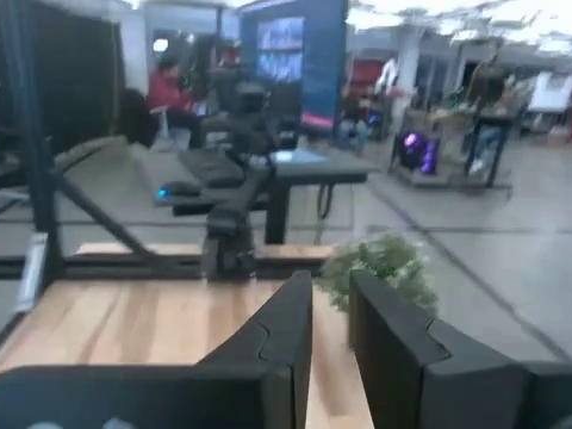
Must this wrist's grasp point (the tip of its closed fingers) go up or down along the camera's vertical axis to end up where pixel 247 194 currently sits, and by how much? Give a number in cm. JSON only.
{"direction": "up", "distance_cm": 6.4}

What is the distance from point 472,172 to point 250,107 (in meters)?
4.781

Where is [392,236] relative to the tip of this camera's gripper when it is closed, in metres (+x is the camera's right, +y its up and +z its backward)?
(0.158, -0.016, -0.505)

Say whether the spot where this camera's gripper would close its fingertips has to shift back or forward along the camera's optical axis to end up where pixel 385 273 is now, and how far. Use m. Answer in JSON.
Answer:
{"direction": "forward", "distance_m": 0.472}

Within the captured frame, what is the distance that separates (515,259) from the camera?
3042mm

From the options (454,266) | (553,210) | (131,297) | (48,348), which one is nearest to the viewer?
(48,348)

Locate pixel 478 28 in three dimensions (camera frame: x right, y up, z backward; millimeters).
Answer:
(2453, 2375, -4850)

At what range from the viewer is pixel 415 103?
5.138 m

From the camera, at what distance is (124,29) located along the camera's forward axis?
457.7 cm

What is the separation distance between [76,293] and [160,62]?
14.459ft

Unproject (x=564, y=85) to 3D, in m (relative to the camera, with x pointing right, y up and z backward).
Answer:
(3.654, 1.697, -4.967)

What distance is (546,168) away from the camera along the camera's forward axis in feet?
17.949

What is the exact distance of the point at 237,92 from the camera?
0.713m

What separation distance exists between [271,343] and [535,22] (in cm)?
616.6

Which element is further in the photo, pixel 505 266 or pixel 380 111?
pixel 380 111

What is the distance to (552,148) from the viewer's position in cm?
535.4

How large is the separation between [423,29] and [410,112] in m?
1.045

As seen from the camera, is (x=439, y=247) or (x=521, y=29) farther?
(x=521, y=29)

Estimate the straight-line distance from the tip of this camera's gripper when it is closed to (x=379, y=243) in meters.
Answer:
0.513

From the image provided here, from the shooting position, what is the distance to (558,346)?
207.0 cm

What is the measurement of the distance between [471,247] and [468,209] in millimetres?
1023

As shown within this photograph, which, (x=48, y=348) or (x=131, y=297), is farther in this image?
(x=131, y=297)

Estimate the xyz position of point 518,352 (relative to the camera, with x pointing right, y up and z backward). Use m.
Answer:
(1.237, -0.731, -2.012)

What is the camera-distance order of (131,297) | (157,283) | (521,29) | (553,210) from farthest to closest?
1. (521,29)
2. (553,210)
3. (157,283)
4. (131,297)

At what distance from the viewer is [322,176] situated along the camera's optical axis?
1.290 m

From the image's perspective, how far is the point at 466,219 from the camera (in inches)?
148.01

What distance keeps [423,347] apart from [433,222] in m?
3.862
